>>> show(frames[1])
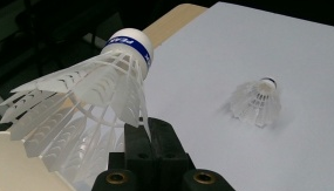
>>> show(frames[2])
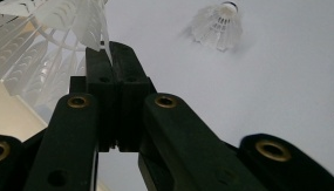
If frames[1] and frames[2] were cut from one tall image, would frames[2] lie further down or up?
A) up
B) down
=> B)
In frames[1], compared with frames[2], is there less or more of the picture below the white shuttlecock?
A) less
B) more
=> A)
